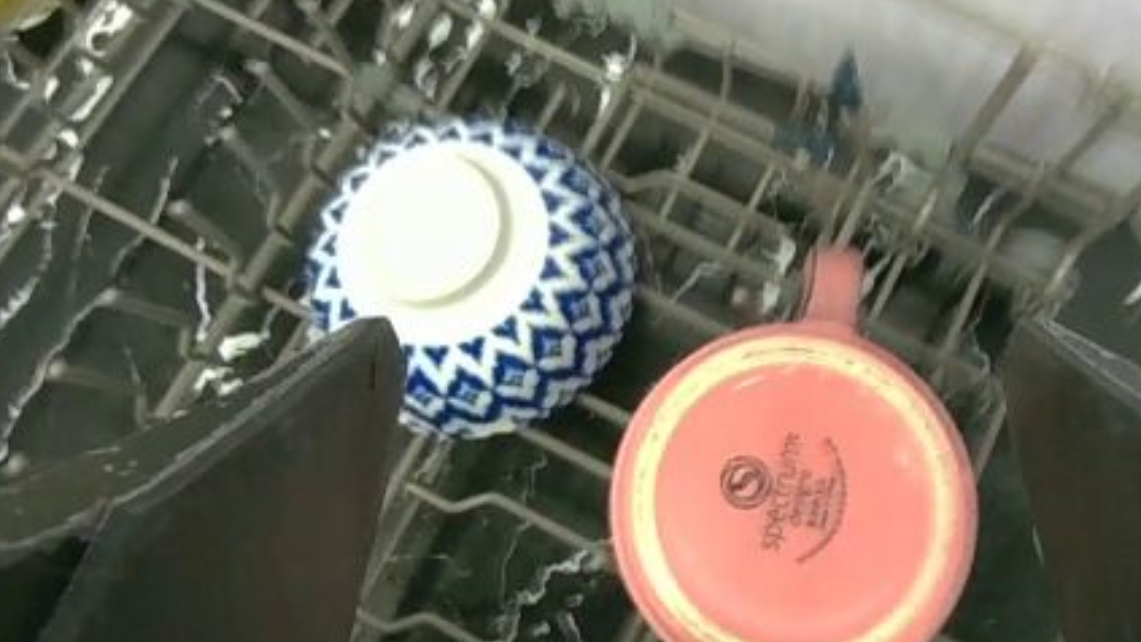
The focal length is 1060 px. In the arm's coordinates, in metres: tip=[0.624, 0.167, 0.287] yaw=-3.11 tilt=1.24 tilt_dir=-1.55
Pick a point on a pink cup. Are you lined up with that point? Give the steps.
Pink cup: pixel (791, 500)
Where the gripper would land if it went straight down: (693, 453)
Offset right in the image ≈ 0.024 m
Offset up in the image ≈ -0.011 m
Image right, in the arm's axes = (cos(yaw), sin(yaw)) = (cos(-3.11), sin(-3.11)) = (-1.000, -0.032)
Image up, in the arm's axes = (-sin(yaw), cos(yaw)) = (0.032, -1.000)
Move = offset right · image right + offset up · image up = 0.024 · (-1.000, -0.032) + (-0.011) · (0.032, -1.000) = (-0.024, 0.010) m
Goal = tip + move = (0.624, 0.167) + (-0.024, 0.010) = (0.600, 0.177) m
Distance to move = √((-0.024)² + 0.010²) = 0.026 m
Lined up (within 0.02 m)? 0.026 ≥ 0.02, so no
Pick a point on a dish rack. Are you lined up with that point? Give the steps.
Dish rack: pixel (79, 198)
Where the gripper would land if it went straight down: (693, 453)
Offset right in the image ≈ -0.252 m
Offset up in the image ≈ 0.125 m
Image right, in the arm's axes = (cos(yaw), sin(yaw)) = (cos(-3.11), sin(-3.11)) = (-1.000, -0.032)
Image up, in the arm's axes = (-sin(yaw), cos(yaw)) = (0.032, -1.000)
Move = offset right · image right + offset up · image up = -0.252 · (-1.000, -0.032) + 0.125 · (0.032, -1.000) = (0.256, -0.117) m
Goal = tip + move = (0.624, 0.167) + (0.256, -0.117) = (0.880, 0.050) m
Distance to move = √(0.256² + (-0.117)²) = 0.281 m
Lined up (within 0.02 m)? 0.281 ≥ 0.02, so no
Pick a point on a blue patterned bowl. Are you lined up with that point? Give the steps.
Blue patterned bowl: pixel (473, 233)
Where the gripper would land if it went straight down: (693, 453)
Offset right in the image ≈ -0.068 m
Offset up in the image ≈ 0.076 m
Image right, in the arm's axes = (cos(yaw), sin(yaw)) = (cos(-3.11), sin(-3.11)) = (-1.000, -0.032)
Image up, in the arm's axes = (-sin(yaw), cos(yaw)) = (0.032, -1.000)
Move = offset right · image right + offset up · image up = -0.068 · (-1.000, -0.032) + 0.076 · (0.032, -1.000) = (0.070, -0.074) m
Goal = tip + move = (0.624, 0.167) + (0.070, -0.074) = (0.694, 0.093) m
Distance to move = √(0.070² + (-0.074)²) = 0.102 m
Lined up (within 0.02 m)? 0.102 ≥ 0.02, so no
